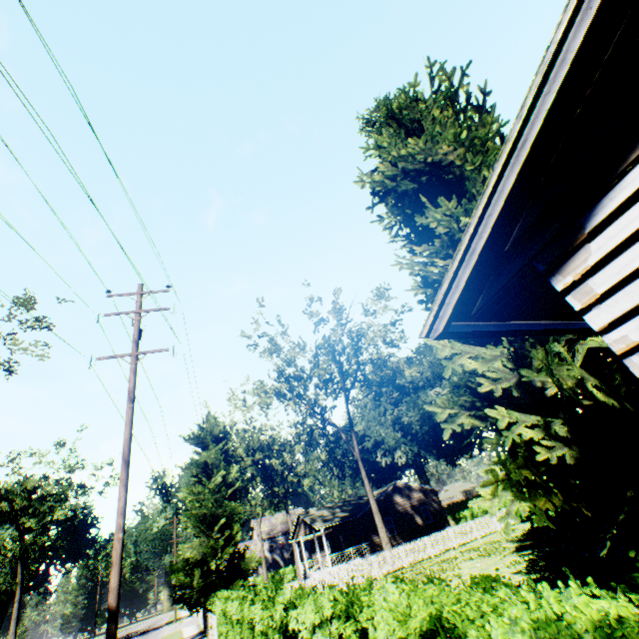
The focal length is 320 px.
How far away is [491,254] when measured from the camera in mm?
3580

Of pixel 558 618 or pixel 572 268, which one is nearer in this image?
pixel 558 618

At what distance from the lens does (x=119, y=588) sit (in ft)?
22.0

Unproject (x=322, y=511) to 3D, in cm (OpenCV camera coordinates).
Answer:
(39, 2152, 3578)

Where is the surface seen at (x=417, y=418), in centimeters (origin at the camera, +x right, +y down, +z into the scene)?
(1370, 1384, 4450)

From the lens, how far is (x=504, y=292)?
3.71m

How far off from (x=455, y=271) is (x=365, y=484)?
2879 cm

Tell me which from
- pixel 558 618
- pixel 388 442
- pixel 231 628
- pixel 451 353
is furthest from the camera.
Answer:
pixel 451 353

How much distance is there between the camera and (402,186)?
12.7 metres

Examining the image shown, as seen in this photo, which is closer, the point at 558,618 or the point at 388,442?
the point at 558,618

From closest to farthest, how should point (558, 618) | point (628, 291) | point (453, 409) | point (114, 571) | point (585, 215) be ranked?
1. point (558, 618)
2. point (628, 291)
3. point (585, 215)
4. point (114, 571)
5. point (453, 409)

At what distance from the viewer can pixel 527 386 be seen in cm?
780

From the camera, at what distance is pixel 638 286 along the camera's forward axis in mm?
2566

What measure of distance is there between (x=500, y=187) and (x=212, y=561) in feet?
99.4

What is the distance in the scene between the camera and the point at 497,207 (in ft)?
10.2

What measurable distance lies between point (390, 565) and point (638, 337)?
29.3 meters

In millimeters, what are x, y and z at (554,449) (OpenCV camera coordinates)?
(5134, 2845, 6977)

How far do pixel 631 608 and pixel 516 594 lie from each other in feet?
3.02

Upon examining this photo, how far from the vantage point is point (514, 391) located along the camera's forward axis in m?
7.78

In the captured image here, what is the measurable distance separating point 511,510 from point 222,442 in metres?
28.0

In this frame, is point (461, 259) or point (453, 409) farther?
point (453, 409)

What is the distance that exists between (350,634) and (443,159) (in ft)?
43.2

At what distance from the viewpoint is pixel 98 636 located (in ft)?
235
